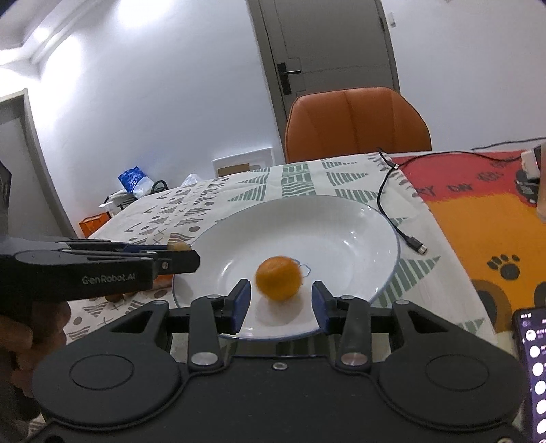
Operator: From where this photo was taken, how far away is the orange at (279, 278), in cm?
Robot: Roughly 18.6 centimetres.
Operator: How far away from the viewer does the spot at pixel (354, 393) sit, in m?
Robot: About 0.044 metres from the camera.
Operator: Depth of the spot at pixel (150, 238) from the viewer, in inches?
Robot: Roughly 14.9 inches.
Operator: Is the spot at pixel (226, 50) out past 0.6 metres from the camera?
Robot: Yes
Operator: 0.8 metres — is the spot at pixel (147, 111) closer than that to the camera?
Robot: No
